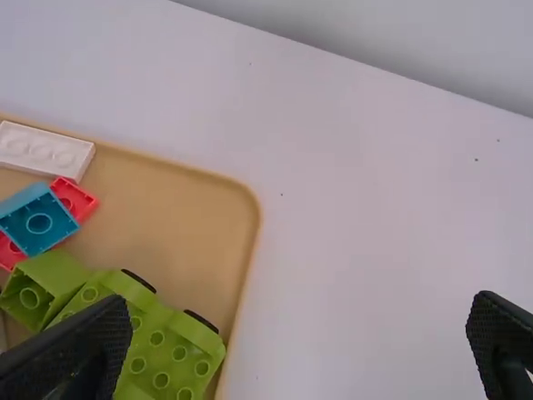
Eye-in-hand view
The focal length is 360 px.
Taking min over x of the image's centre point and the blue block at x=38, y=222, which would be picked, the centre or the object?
the object
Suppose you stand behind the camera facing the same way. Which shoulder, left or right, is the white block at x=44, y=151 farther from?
right
